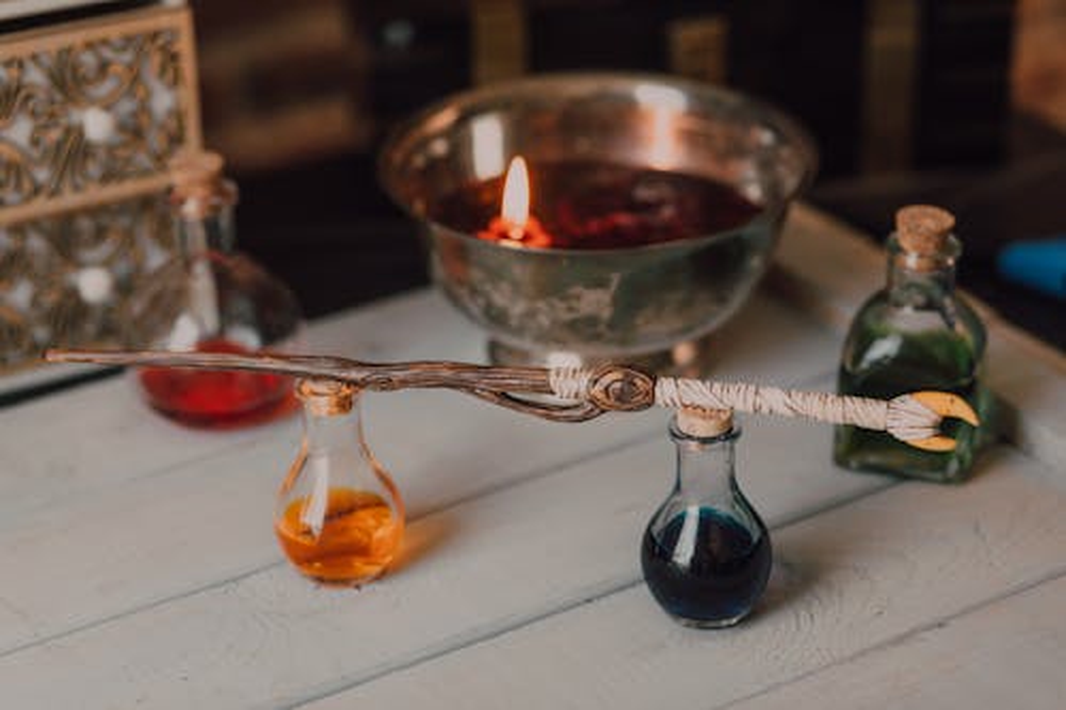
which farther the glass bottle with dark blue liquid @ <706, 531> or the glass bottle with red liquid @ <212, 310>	The glass bottle with red liquid
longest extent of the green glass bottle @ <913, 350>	11 cm
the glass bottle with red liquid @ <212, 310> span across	8 cm
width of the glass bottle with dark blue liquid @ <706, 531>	5 cm
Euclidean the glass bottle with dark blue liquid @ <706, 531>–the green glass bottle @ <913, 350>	14 cm
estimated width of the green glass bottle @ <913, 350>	6 cm
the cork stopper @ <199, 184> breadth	3 cm
